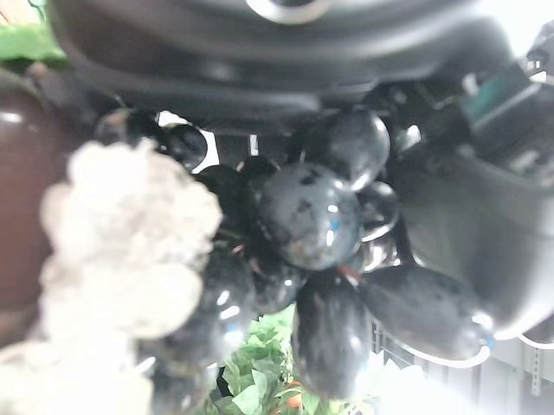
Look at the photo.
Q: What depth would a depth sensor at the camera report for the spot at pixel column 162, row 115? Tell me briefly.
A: Roughly 3.1 in from the viewpoint.
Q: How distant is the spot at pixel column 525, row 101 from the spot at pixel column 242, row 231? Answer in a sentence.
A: My estimate is 2.8 in.
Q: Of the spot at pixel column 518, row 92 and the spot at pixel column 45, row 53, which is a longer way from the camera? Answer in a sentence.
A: The spot at pixel column 45, row 53, it's more distant.
